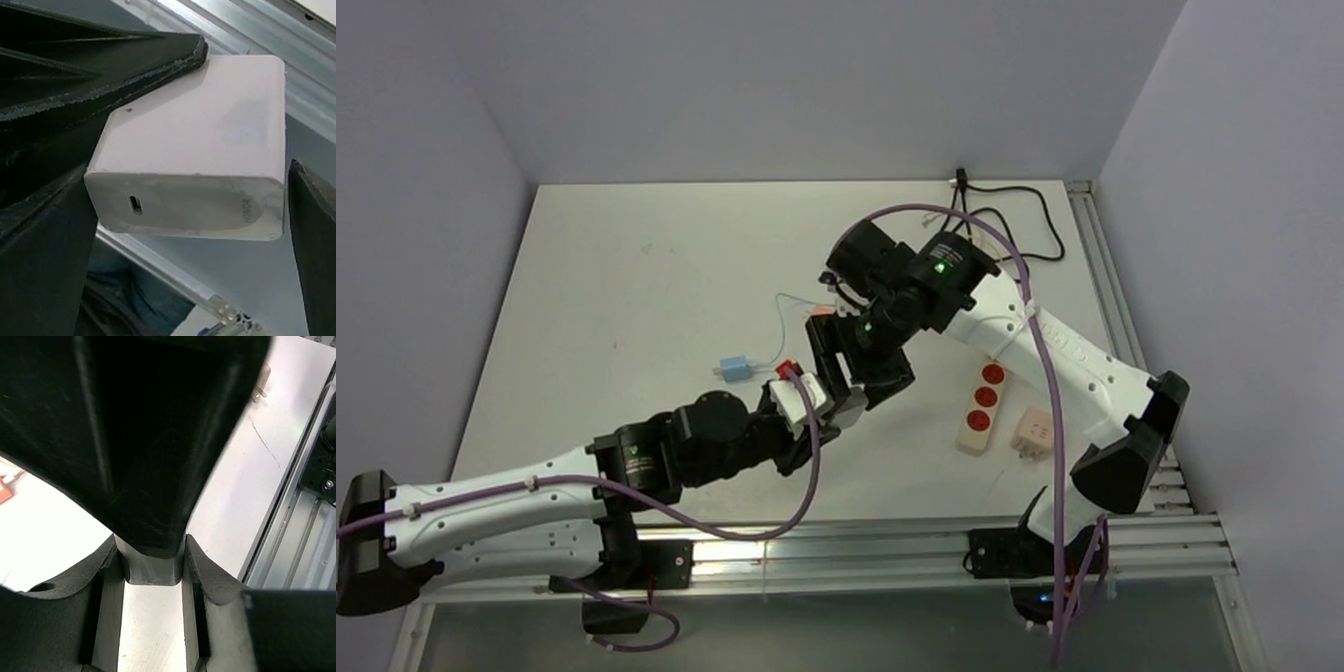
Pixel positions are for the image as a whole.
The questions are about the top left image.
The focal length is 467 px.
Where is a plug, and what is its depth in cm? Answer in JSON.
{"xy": [200, 129], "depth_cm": 13.3}
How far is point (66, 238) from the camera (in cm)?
11.4
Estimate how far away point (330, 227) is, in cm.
9.4
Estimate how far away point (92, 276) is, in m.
1.202
